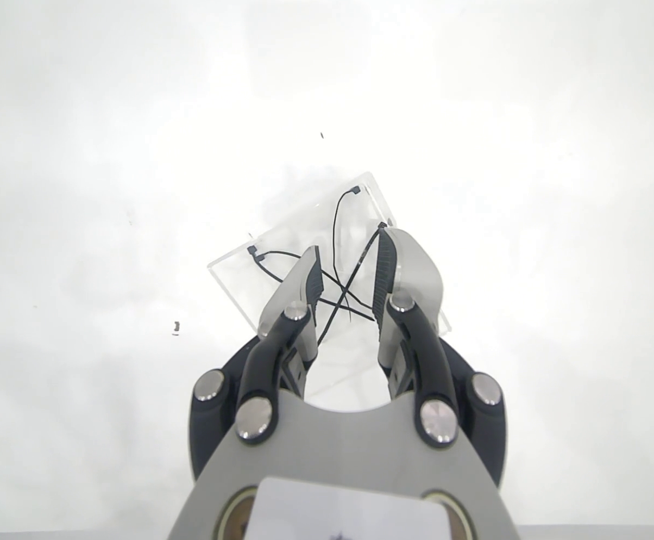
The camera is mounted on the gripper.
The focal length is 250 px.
1. What's the distance from my viewpoint to pixel (481,386), in cm? Digits only.
6.7
2. What's the distance from my viewpoint to pixel (577,378), in cm? Digits only.
17.8
3. What's the distance from my viewpoint to pixel (528,37), in cm? Digits only.
10.8
4. What's the distance from my viewpoint to pixel (159,348), in cm? Digits only.
20.3
5. What's the distance from my viewpoint to pixel (92,287), in cm? Digits only.
18.9
6. What's the distance from my viewpoint to pixel (443,347), in cm? Digits only.
8.1
